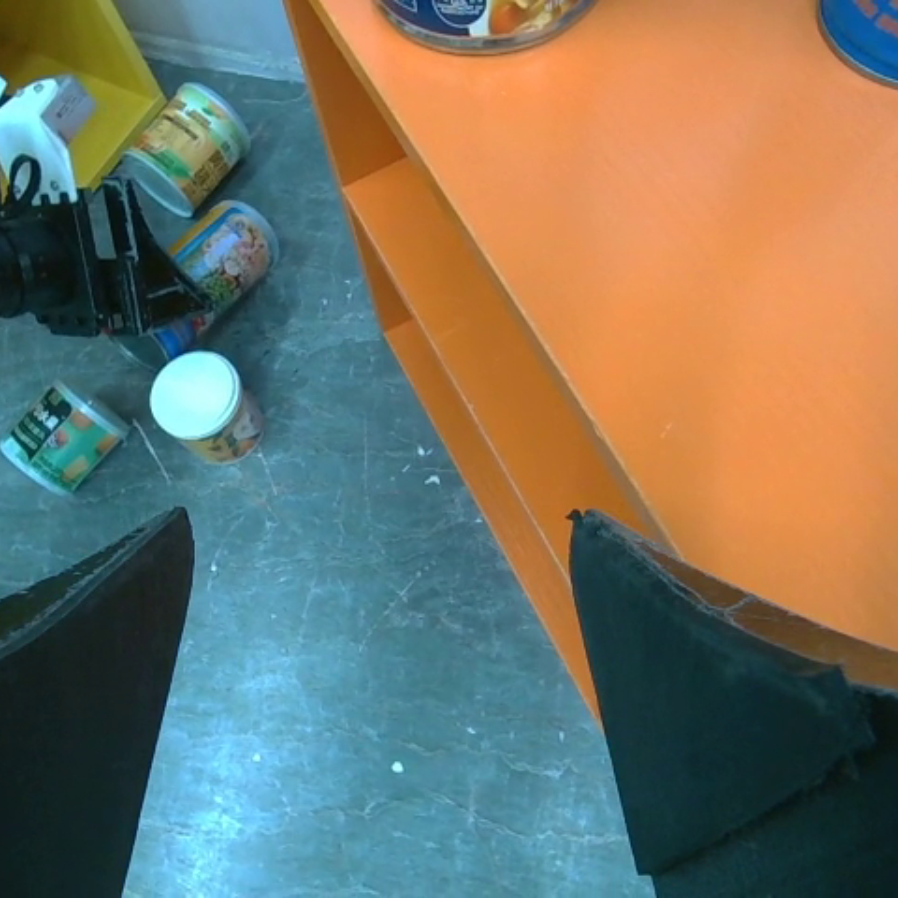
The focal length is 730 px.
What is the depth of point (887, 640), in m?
0.164
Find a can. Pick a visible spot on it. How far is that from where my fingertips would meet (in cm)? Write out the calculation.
Where the fingertips would meet: pixel (377, 533), depth ≈ 14.9 cm
Can: pixel (60, 440), depth ≈ 54.0 cm
Ahead = object depth − fingertip depth = 54.0 − 14.9 = 39.1 cm
Right of the fingertips ≈ -24.0 cm
Down from the fingertips ≈ -2.5 cm
Total distance = √(ahead² + right² + down²) = √(39.1² + (-24.0)² + (-2.5)²) = 45.9 cm
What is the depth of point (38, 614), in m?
0.092
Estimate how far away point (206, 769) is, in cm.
50.5
